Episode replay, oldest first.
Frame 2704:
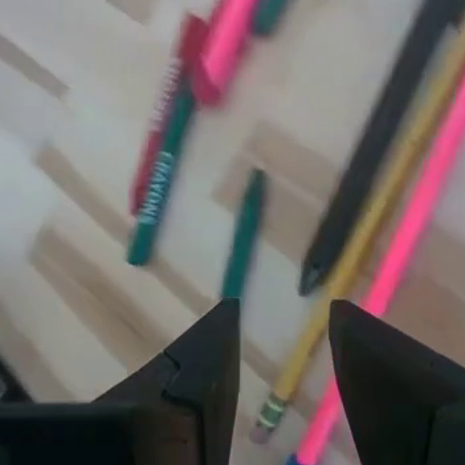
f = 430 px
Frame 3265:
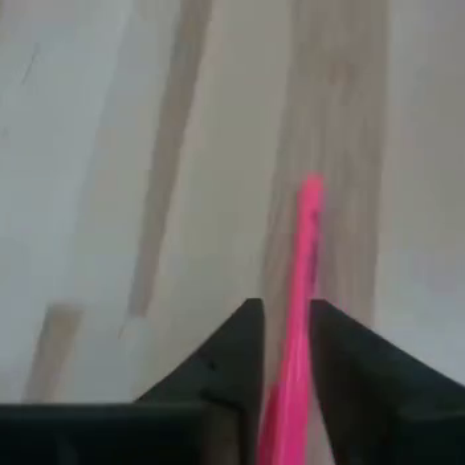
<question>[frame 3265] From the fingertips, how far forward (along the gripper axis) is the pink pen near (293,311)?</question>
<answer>Around 5.5 centimetres.</answer>
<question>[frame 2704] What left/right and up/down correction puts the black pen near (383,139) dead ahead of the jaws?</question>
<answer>3.6 centimetres to the right / 3.7 centimetres up.</answer>
